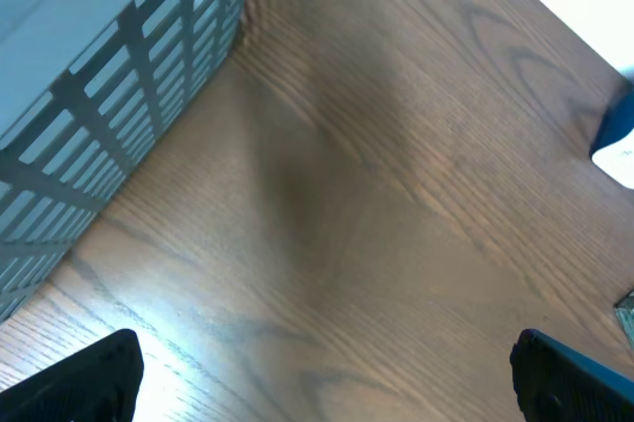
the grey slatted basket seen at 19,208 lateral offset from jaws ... 145 millimeters left
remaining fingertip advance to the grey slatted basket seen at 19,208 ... 95 millimeters
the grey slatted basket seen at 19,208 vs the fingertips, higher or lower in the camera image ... higher
